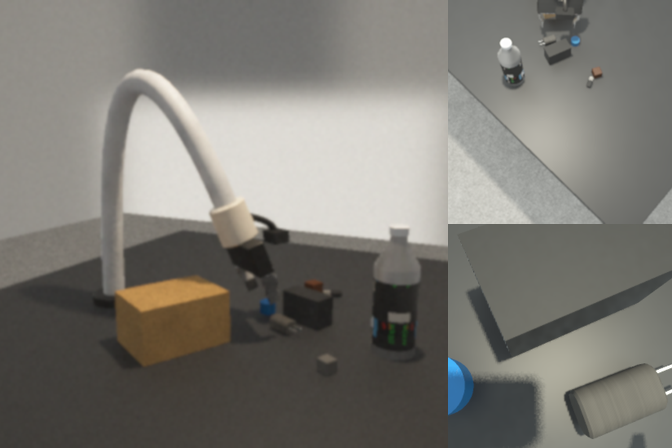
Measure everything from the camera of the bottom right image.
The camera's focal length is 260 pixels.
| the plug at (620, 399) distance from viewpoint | 12.8 centimetres |
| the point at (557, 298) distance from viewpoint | 10.1 centimetres |
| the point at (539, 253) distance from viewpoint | 10.3 centimetres |
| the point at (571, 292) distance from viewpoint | 10.2 centimetres |
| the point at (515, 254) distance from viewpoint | 10.1 centimetres |
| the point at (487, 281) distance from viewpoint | 9.8 centimetres |
